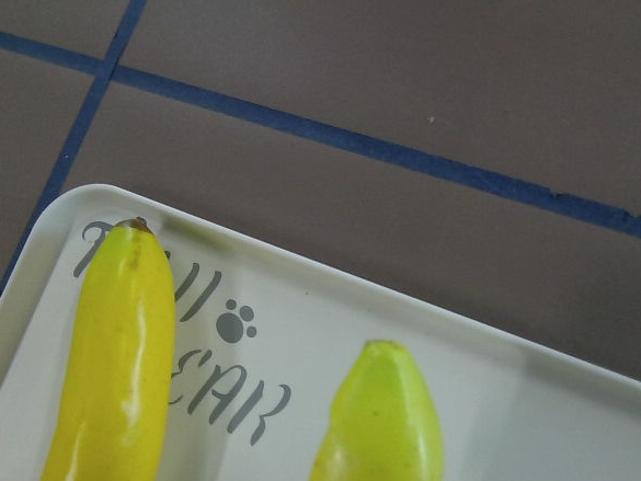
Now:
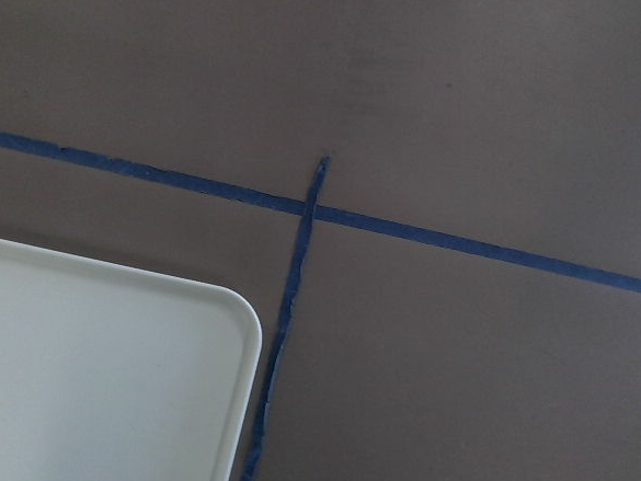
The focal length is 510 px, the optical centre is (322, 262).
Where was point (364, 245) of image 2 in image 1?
out of view
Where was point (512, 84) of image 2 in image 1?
out of view
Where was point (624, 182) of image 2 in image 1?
out of view
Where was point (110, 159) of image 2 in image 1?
[631, 216]
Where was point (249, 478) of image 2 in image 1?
out of view
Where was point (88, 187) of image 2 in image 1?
[593, 256]
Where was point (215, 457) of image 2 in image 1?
out of view
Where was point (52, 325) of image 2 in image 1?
[524, 468]
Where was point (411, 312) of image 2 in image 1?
out of view
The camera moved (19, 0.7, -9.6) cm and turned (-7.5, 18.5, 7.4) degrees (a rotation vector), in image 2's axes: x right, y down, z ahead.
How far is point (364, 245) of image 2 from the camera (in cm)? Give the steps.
Same point in image 1: out of view, so can't triangulate
Depth by eye ≈ 35.2 cm
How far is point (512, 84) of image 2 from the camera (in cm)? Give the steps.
Same point in image 1: out of view, so can't triangulate
Depth by eye ≈ 37.2 cm
